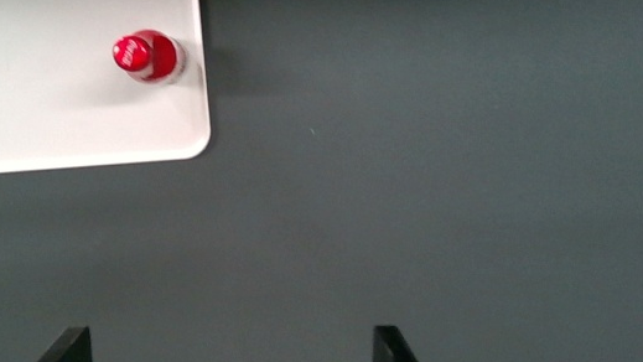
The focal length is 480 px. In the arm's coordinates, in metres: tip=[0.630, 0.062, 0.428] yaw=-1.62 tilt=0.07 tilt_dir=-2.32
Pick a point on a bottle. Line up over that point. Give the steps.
Bottle: pixel (145, 58)
Going straight down, the gripper lands at: (231, 152)
Error right in the image: about -0.066 m
Error up in the image: about 0.103 m
Image right, in the arm's axes = (cos(yaw), sin(yaw)) = (cos(-1.62), sin(-1.62)) = (-0.049, -0.999)
Image up, in the arm's axes = (-sin(yaw), cos(yaw)) = (0.999, -0.049)
Move = error right * image right + error up * image up = -0.066 * (-0.049, -0.999) + 0.103 * (0.999, -0.049) = (0.106, 0.061) m
Target = tip + move = (0.630, 0.062) + (0.106, 0.061) = (0.736, 0.123) m
Distance to move = sqrt(0.106^2 + 0.061^2) = 0.122 m
Lined up to begin with (within 0.02 m)? 0.122 >= 0.02, so no
